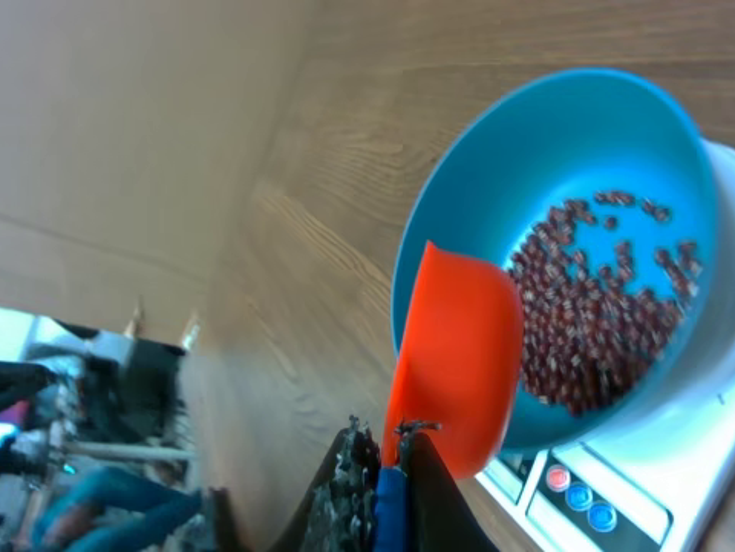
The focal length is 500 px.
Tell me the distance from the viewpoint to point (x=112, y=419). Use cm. About 359.8 centimeters.
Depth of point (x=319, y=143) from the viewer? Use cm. About 72.9 centimeters.
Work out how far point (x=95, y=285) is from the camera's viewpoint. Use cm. About 93.2 centimeters.
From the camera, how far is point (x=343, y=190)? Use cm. About 61.3 centimeters.
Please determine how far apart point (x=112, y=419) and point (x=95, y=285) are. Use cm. About 312.3 centimeters.
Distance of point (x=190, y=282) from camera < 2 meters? Yes.
